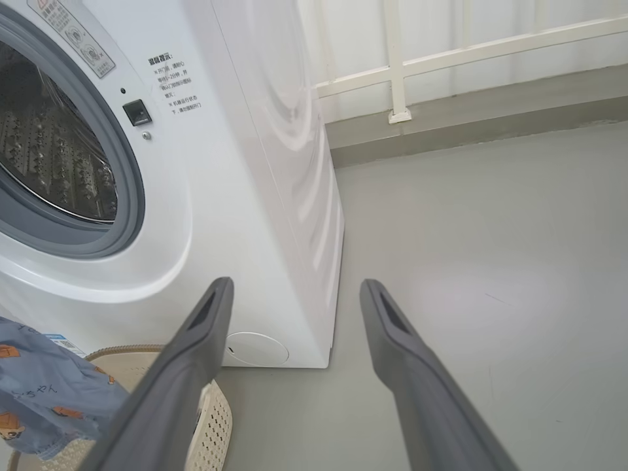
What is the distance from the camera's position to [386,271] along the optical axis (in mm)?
682

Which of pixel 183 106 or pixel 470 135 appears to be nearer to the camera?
pixel 183 106

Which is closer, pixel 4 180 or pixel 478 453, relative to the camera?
pixel 478 453

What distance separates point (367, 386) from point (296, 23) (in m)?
0.560

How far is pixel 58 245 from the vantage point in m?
0.430

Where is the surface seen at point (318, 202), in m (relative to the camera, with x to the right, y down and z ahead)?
(0.007, -0.054, 0.543)

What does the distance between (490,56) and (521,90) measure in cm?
16.1

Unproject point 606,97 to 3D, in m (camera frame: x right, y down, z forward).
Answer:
(0.769, -0.363, 0.878)

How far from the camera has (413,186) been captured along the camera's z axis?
0.901m

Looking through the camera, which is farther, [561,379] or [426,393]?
[561,379]

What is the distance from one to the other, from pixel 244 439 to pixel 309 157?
0.441 m

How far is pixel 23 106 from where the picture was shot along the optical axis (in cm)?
47.9

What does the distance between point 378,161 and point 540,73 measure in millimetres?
600

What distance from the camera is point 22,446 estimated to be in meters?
0.344

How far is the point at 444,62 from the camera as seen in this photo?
1.003 m

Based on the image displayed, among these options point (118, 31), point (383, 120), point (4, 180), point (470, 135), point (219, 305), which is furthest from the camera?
point (383, 120)

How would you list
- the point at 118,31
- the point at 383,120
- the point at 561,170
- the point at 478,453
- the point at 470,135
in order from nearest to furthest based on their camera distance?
the point at 478,453 < the point at 118,31 < the point at 561,170 < the point at 470,135 < the point at 383,120

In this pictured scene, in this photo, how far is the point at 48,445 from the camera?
36.6 cm

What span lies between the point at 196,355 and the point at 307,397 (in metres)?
0.492

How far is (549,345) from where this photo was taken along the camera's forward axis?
0.482 m

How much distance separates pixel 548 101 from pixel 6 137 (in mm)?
1261

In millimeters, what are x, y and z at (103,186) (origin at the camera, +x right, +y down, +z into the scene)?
(-334, -77, 487)

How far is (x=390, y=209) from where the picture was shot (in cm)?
84.6
